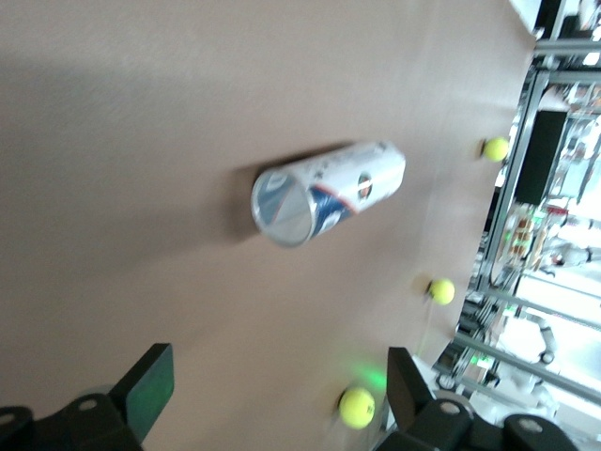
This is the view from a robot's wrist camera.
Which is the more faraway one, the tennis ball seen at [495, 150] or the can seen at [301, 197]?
tennis ball

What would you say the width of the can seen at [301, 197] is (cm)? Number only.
7.0

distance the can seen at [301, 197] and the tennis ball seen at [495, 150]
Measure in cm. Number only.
97.0

